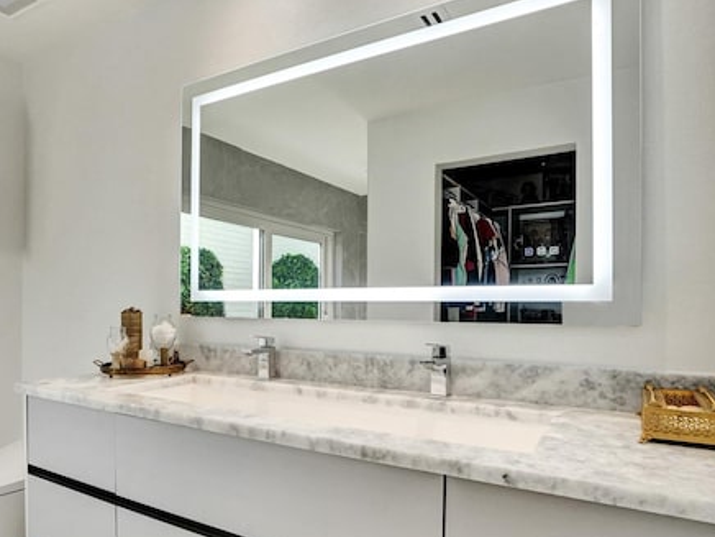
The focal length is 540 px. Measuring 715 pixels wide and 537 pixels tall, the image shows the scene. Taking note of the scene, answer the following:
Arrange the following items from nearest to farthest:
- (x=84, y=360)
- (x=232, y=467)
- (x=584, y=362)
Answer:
(x=232, y=467)
(x=584, y=362)
(x=84, y=360)

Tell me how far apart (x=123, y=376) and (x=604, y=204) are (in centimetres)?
152

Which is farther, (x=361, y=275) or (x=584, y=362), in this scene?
(x=361, y=275)

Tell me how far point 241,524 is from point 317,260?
0.87 meters

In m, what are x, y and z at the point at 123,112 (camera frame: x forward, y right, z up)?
(2.27, -1.02, 0.68)

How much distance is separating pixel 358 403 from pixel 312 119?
0.93 meters

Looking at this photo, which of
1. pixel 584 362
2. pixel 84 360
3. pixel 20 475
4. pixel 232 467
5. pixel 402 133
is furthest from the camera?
pixel 84 360

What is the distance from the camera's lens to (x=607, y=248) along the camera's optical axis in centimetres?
135

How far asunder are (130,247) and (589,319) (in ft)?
5.77

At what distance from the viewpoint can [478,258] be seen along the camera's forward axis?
59.1 inches

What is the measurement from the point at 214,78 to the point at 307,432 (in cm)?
148

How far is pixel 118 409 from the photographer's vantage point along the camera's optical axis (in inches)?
52.3

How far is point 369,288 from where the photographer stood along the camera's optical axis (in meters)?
1.65

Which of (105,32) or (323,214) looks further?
(105,32)

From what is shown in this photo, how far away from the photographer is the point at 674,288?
131cm

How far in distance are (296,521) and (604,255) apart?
3.08 ft

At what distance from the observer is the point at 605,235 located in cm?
136

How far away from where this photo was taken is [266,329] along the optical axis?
6.13 feet

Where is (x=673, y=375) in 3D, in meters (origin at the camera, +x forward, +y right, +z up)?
(1.28, 0.70, -0.24)

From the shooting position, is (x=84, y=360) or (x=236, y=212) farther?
(x=84, y=360)

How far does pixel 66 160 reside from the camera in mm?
2467

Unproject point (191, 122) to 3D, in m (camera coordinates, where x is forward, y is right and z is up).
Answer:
(2.06, -0.65, 0.57)

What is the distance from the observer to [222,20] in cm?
204
